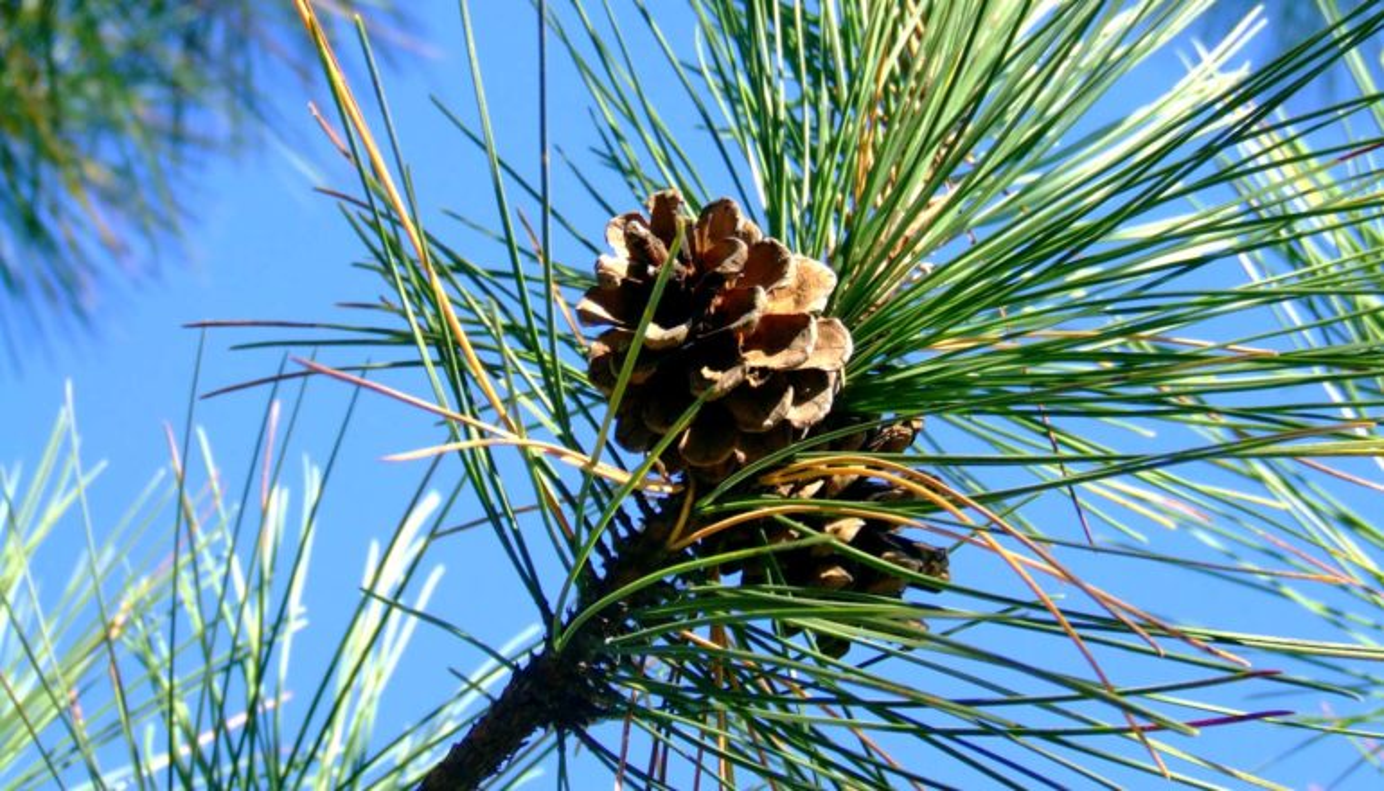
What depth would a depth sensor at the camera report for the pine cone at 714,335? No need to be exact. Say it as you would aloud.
Fifty centimetres.

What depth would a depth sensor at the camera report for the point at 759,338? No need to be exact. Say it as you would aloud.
Fifty-one centimetres.

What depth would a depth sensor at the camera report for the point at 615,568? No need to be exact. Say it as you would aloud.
Fifty-two centimetres.

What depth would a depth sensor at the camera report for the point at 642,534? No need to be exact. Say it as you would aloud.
Fifty-two centimetres.

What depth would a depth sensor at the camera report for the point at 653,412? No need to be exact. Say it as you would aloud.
Fifty centimetres.

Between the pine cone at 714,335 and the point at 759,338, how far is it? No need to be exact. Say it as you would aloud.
One centimetre.

